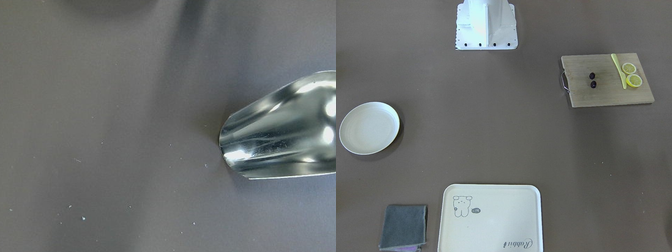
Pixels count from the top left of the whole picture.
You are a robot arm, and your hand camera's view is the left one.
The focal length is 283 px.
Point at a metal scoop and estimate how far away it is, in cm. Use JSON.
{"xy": [287, 138], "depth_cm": 29.1}
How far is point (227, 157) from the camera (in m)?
0.304
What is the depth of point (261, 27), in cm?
32.0
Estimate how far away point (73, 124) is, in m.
0.316
